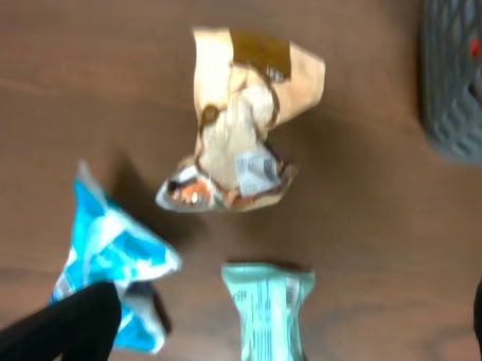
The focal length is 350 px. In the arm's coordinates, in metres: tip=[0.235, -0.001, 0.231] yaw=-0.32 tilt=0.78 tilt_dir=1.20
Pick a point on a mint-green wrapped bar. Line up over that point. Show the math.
Mint-green wrapped bar: pixel (270, 312)
Going straight down, the gripper lands at: (268, 297)
Error right in the picture ≈ 0.002 m
Error up in the picture ≈ -0.012 m
Picture right, in the arm's axes = (cos(yaw), sin(yaw)) = (cos(-0.32), sin(-0.32)) = (0.949, -0.315)
Picture up, in the arm's axes = (-sin(yaw), cos(yaw)) = (0.315, 0.949)
Move = error right × picture right + error up × picture up = 0.002 × (0.949, -0.315) + (-0.012) × (0.315, 0.949) = (-0.002, -0.012) m
Goal = tip + move = (0.235, -0.001) + (-0.002, -0.012) = (0.233, -0.013) m
Distance to move = √((-0.002)² + (-0.012)²) = 0.012 m
Lined up already (within 0.02 m)? 0.012 < 0.02, so yes
